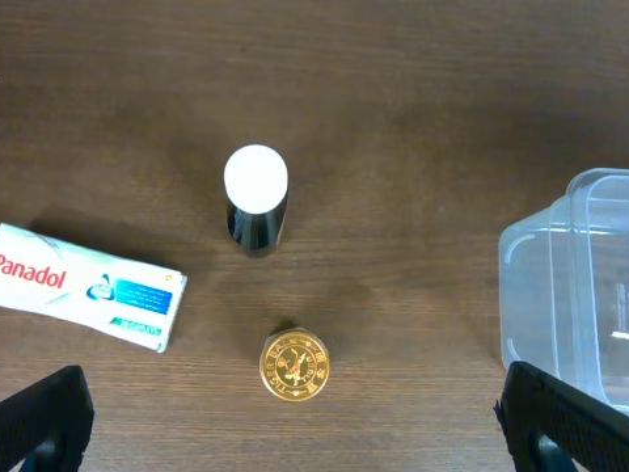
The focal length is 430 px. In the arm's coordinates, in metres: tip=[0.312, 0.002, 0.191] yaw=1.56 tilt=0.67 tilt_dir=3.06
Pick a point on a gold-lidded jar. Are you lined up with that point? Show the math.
Gold-lidded jar: at (295, 365)
Going straight down, the gripper lands at: (282, 352)
Error right in the picture: about 0.007 m
Error up in the picture: about -0.007 m
Picture right, in the arm's axes = (cos(yaw), sin(yaw)) = (cos(1.56), sin(1.56)) = (0.011, 1.000)
Picture up, in the arm's axes = (-sin(yaw), cos(yaw)) = (-1.000, 0.011)
Move = error right * picture right + error up * picture up = 0.007 * (0.011, 1.000) + (-0.007) * (-1.000, 0.011) = (0.007, 0.007) m
New position = tip + move = (0.312, 0.002) + (0.007, 0.007) = (0.319, 0.009) m
Length of the move = sqrt(0.007^2 + 0.007^2) = 0.010 m
Lined up (within 0.02 m)? 0.010 < 0.02, so yes
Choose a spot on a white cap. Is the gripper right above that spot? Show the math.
White cap: at (256, 197)
Going straight down, the gripper lands at: (282, 352)
Error right in the picture: about -0.015 m
Error up in the picture: about 0.074 m
Picture right, in the arm's axes = (cos(yaw), sin(yaw)) = (cos(1.56), sin(1.56)) = (0.011, 1.000)
Picture up, in the arm's axes = (-sin(yaw), cos(yaw)) = (-1.000, 0.011)
Move = error right * picture right + error up * picture up = -0.015 * (0.011, 1.000) + 0.074 * (-1.000, 0.011) = (-0.074, -0.014) m
New position = tip + move = (0.312, 0.002) + (-0.074, -0.014) = (0.238, -0.012) m
Length of the move = sqrt((-0.074)^2 + (-0.014)^2) = 0.075 m
Lined up (within 0.02 m)? 0.075 >= 0.02, so no
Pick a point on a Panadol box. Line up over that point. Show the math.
Panadol box: at (77, 285)
Going straight down, the gripper lands at: (282, 352)
Error right in the picture: about -0.126 m
Error up in the picture: about 0.039 m
Picture right, in the arm's axes = (cos(yaw), sin(yaw)) = (cos(1.56), sin(1.56)) = (0.011, 1.000)
Picture up, in the arm's axes = (-sin(yaw), cos(yaw)) = (-1.000, 0.011)
Move = error right * picture right + error up * picture up = -0.126 * (0.011, 1.000) + 0.039 * (-1.000, 0.011) = (-0.040, -0.126) m
New position = tip + move = (0.312, 0.002) + (-0.040, -0.126) = (0.272, -0.124) m
Length of the move = sqrt((-0.040)^2 + (-0.126)^2) = 0.132 m
Already lined up (within 0.02 m)? 0.132 >= 0.02, so no
